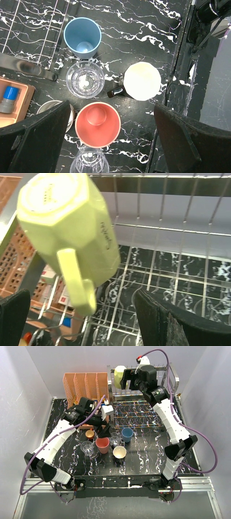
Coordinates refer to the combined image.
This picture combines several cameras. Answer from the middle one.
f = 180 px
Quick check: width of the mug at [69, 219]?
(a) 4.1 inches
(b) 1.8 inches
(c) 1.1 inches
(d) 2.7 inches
(d)
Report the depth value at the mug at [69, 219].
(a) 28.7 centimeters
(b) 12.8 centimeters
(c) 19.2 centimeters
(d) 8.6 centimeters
(b)
